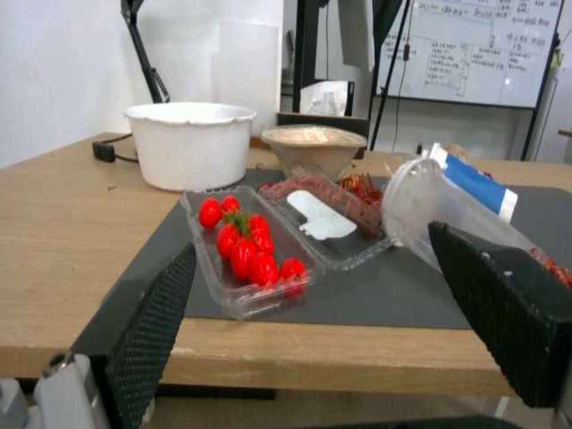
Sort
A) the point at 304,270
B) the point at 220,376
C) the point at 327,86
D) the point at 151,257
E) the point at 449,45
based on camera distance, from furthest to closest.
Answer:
the point at 449,45
the point at 327,86
the point at 151,257
the point at 304,270
the point at 220,376

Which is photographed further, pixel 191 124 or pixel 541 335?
pixel 191 124

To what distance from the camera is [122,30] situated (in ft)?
2.373

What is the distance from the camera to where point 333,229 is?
32.7 centimetres

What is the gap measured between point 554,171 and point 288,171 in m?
0.686

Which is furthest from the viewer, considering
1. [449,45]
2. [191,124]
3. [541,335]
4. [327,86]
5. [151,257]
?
[449,45]

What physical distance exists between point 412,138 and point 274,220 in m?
2.941

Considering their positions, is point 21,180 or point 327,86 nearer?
point 21,180

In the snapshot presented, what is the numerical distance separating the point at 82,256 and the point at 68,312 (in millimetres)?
82

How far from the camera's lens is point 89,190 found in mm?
443

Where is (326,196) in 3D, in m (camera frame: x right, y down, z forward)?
(0.053, -0.024, 0.395)

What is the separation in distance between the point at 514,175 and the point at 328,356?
2.242 ft

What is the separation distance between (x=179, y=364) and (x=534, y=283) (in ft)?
0.662

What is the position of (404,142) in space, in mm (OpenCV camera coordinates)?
(1182, -588, 2922)

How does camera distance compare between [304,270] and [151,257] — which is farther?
[151,257]

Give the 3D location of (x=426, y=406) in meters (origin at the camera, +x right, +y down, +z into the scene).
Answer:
(0.524, 0.530, 1.094)

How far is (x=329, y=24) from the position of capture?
2.478 m

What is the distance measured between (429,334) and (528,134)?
3.429m

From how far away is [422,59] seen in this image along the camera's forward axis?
2.422 meters

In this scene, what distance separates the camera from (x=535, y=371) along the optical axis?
6.9 centimetres

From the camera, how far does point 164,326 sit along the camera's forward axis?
92 mm

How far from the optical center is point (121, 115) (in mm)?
781

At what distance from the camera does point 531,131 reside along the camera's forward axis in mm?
2743
